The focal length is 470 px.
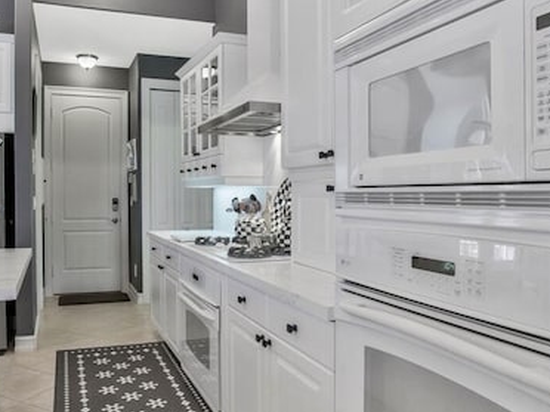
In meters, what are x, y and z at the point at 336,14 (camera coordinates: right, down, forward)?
(0.17, -0.55, 1.35)

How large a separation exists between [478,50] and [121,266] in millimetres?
5202

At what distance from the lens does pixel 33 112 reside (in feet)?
12.5

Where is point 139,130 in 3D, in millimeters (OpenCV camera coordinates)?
(-1477, -821, 4927)

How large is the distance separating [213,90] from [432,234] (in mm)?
2524

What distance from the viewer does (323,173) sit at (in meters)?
2.20

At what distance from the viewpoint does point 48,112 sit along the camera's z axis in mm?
5146

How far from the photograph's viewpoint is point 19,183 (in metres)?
3.29

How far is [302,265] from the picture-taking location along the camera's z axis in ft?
7.63

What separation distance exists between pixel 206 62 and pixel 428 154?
2.66 metres

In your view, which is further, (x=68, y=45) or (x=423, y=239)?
(x=68, y=45)

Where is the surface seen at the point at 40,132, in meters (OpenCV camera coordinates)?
(-2.47, -0.78, 4.64)

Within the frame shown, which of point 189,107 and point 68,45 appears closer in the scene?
point 189,107

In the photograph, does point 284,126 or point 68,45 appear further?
point 68,45

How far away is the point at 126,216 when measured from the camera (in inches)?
217

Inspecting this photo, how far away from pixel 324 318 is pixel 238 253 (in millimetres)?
1024

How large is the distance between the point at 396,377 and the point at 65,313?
422 centimetres

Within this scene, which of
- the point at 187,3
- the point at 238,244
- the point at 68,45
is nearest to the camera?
the point at 238,244

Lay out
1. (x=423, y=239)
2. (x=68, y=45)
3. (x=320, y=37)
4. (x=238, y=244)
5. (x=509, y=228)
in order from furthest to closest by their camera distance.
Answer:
(x=68, y=45)
(x=238, y=244)
(x=320, y=37)
(x=423, y=239)
(x=509, y=228)

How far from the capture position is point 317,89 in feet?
6.60

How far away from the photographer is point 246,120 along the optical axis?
8.59 ft

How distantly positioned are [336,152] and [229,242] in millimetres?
1931

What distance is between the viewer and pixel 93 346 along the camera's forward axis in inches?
141
